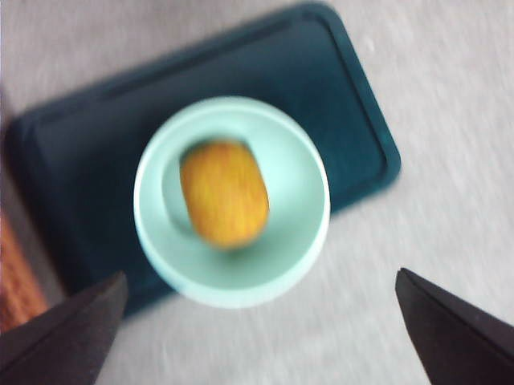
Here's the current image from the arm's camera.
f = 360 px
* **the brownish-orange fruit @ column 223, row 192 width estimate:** 6 centimetres
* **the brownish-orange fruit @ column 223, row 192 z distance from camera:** 24 centimetres
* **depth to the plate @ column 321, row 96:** 30 centimetres
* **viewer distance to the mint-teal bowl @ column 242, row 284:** 24 centimetres
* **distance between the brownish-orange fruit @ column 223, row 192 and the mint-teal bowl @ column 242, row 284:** 6 centimetres
